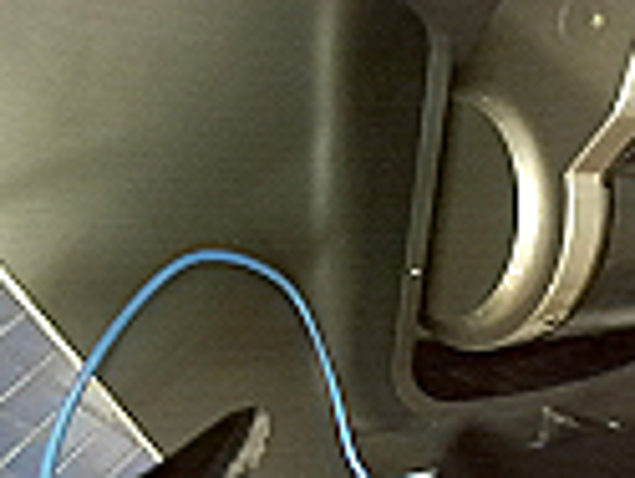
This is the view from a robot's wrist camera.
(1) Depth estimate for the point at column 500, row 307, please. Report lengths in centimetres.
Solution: 17.6 centimetres.
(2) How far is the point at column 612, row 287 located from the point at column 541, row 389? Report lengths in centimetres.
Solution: 10.9 centimetres.
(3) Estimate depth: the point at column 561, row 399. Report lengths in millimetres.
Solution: 265 millimetres.
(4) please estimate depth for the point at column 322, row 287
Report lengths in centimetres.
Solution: 22.3 centimetres.
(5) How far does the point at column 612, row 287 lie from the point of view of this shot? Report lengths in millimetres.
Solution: 173 millimetres.
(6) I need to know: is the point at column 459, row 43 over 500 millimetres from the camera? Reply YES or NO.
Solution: NO.
